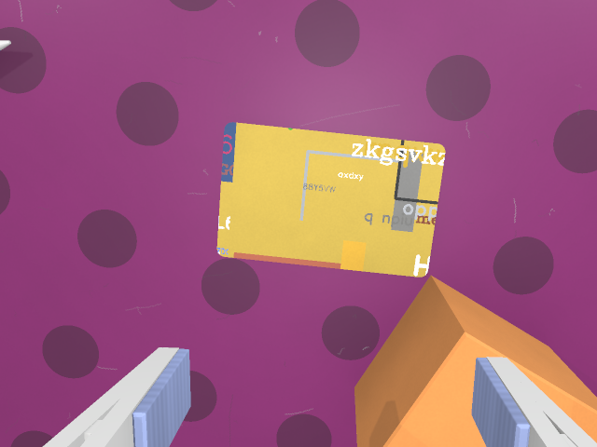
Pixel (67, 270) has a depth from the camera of 21 centimetres.
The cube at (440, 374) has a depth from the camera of 15 centimetres.
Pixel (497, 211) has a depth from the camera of 19 centimetres.
